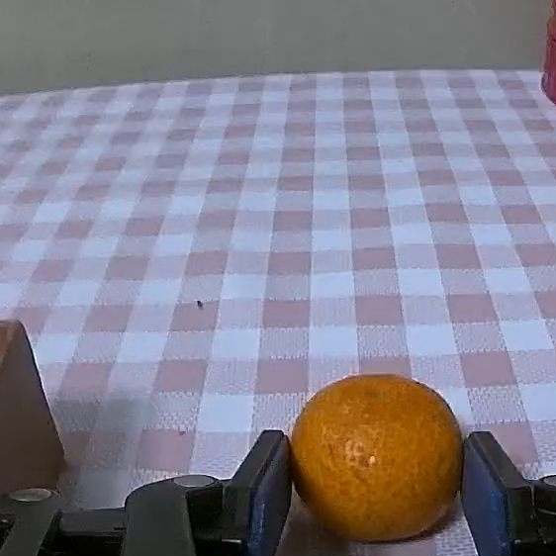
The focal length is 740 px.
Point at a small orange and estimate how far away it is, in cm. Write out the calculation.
Location: (377, 443)
Opposite edges: (376, 374), (376, 540)
Apparent size = 540 - 374 = 166 px
True size ≈ 3.4 cm
Distance = focal length × true size / apparent size = 740 × 3.4 / 166 = 15.2 cm
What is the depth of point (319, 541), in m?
0.158
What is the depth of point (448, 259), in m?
0.256
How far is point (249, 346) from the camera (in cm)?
21.8
